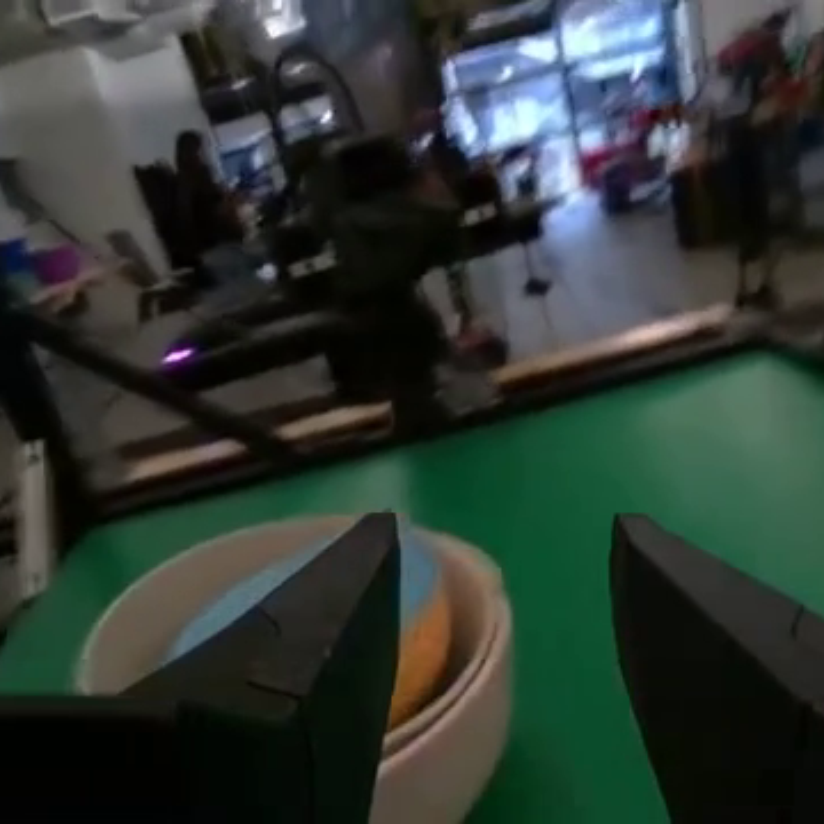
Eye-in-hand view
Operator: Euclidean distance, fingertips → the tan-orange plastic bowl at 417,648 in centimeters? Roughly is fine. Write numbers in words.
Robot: Eighteen centimetres.
